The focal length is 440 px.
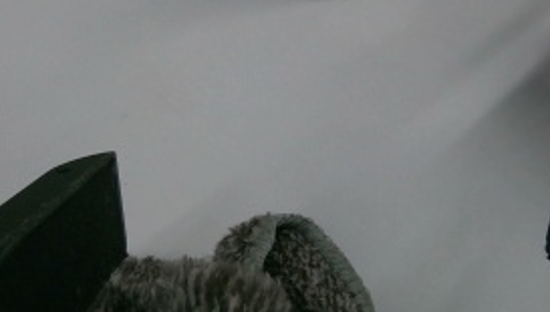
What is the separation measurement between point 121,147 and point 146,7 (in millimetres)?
107

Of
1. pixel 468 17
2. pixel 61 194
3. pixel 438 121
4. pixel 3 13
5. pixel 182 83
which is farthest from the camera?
pixel 3 13

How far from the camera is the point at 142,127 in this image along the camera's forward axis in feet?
0.673

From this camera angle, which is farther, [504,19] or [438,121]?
[504,19]

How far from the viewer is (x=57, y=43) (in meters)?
0.245

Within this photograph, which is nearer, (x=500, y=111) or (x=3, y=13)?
(x=500, y=111)

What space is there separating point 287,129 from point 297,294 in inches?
3.83

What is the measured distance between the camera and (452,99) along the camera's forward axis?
8.14 inches

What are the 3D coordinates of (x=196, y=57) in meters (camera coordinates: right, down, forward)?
(-0.042, -0.053, 0.233)

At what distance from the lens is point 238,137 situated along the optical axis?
0.652 feet

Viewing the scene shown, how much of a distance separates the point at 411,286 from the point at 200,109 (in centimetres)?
12.2

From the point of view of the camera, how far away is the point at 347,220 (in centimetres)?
17.2

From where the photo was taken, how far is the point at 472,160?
186 millimetres

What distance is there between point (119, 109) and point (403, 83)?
5.50 inches

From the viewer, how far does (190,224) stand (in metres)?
0.174

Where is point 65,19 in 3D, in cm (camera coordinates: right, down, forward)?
(-12.3, -8.1, 25.8)

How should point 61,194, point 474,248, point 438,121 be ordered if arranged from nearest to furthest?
point 61,194 < point 474,248 < point 438,121

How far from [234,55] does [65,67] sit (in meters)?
0.089

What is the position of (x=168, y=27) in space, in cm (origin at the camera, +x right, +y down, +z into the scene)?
(-6.1, -7.4, 24.9)

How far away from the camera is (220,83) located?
22.0cm

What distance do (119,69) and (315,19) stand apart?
0.111 metres

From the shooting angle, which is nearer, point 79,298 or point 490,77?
point 79,298

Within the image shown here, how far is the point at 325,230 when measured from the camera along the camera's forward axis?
0.557 ft
